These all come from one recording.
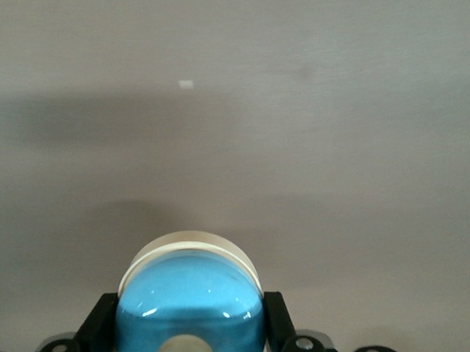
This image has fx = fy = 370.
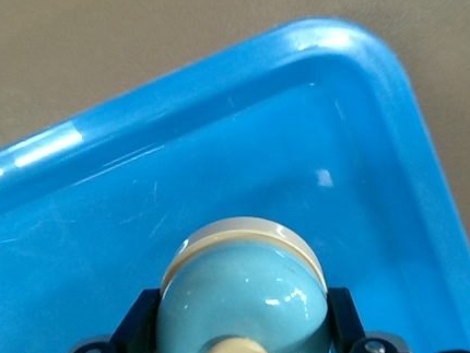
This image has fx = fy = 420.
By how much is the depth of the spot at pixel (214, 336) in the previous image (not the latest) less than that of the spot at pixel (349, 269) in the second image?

0.078 metres.

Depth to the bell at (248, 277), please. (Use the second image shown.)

0.127 metres.

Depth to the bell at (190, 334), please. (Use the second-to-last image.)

0.118 metres.

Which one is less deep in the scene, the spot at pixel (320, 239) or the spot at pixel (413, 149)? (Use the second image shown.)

The spot at pixel (413, 149).

